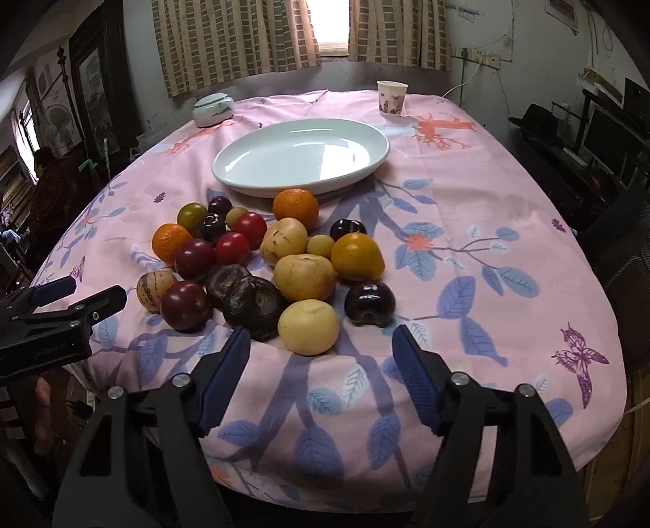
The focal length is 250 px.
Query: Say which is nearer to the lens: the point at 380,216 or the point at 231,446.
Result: The point at 231,446.
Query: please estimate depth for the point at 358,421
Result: Close to 0.118 metres.
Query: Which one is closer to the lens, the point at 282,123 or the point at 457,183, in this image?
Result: The point at 457,183, by the look of it.
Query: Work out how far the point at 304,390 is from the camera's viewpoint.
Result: It's roughly 0.128 metres from the lens.
